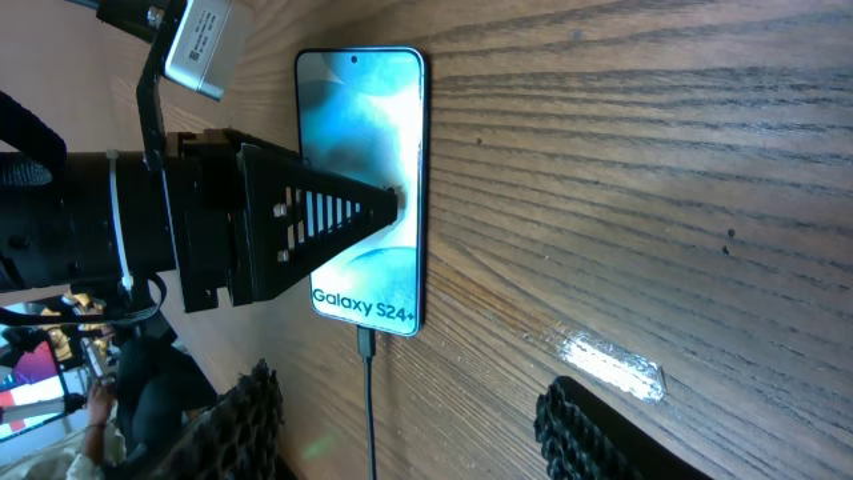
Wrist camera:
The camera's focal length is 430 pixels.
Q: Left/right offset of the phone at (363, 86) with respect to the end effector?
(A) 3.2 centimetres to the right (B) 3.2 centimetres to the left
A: (B) 3.2 centimetres to the left
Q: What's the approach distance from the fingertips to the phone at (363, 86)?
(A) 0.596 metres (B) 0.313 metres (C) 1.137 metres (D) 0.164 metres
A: (D) 0.164 metres
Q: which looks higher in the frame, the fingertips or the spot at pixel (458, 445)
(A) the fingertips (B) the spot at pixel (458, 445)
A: (A) the fingertips
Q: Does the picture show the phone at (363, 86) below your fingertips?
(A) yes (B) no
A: (B) no
